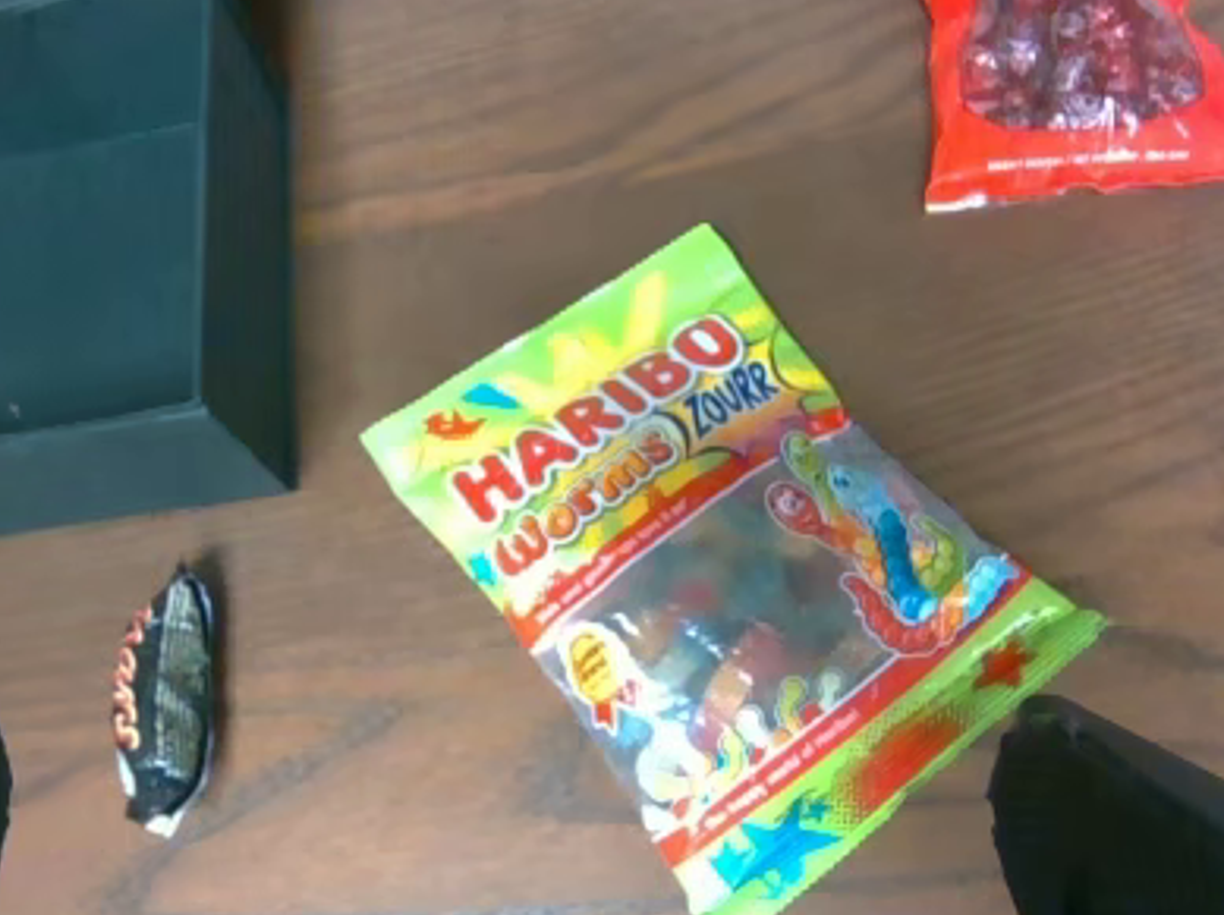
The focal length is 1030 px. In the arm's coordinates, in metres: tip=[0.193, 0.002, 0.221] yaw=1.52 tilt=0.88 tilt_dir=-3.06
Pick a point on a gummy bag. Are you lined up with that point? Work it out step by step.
Gummy bag: pixel (778, 627)
Going straight down, the gripper lands at: (620, 853)
Gap right in the picture: about 0.050 m
Gap up in the picture: about 0.060 m
Picture right, in the arm's axes = (cos(yaw), sin(yaw)) = (cos(1.52), sin(1.52)) = (0.051, 0.999)
Picture up, in the arm's axes = (-sin(yaw), cos(yaw)) = (-0.999, 0.051)
Move = gap right * picture right + gap up * picture up = 0.050 * (0.051, 0.999) + 0.060 * (-0.999, 0.051) = (-0.057, 0.053) m
Target = tip + move = (0.193, 0.002) + (-0.057, 0.053) = (0.136, 0.055) m
Length of the move = sqrt((-0.057)^2 + 0.053^2) = 0.078 m
Lined up (within 0.02 m)? 0.078 >= 0.02, so no
